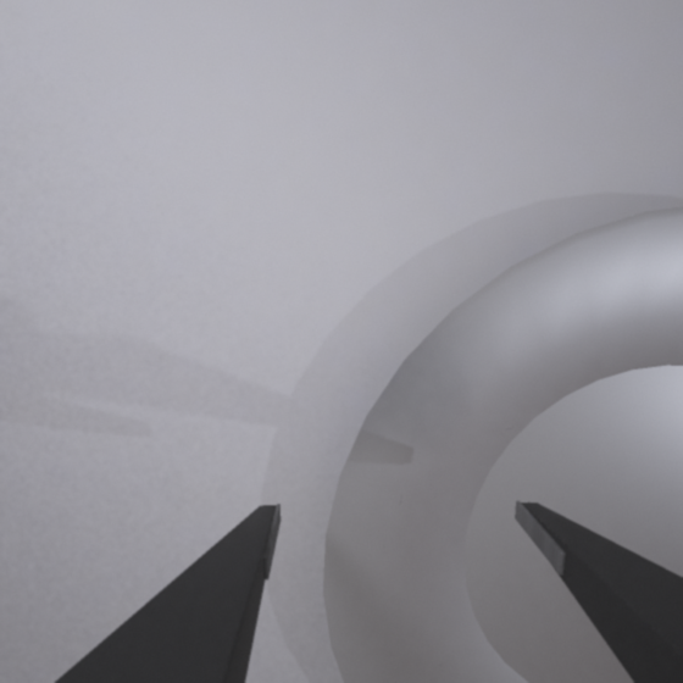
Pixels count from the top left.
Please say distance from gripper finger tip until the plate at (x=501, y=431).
~50 millimetres
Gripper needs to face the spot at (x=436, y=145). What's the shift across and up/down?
Right 16 millimetres, then up 107 millimetres
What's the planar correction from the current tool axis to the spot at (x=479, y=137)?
Right 30 millimetres, then up 110 millimetres
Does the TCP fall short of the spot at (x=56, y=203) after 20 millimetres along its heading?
Yes
